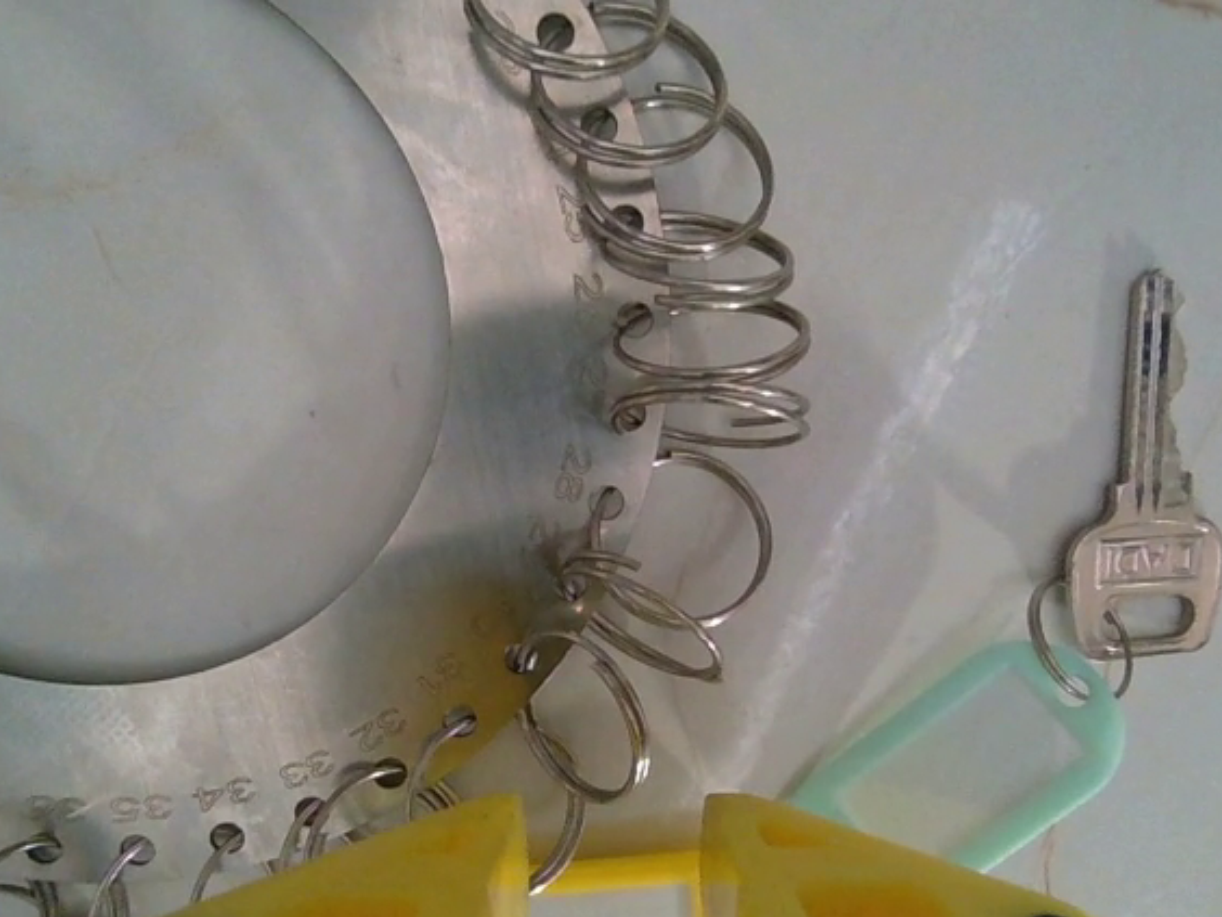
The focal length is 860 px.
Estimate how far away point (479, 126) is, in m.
0.101
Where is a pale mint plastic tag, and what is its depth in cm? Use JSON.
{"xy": [930, 818], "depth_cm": 12.2}
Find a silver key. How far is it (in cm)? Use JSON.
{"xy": [1151, 547], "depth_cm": 11.7}
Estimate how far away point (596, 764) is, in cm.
11.6
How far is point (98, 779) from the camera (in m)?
0.110
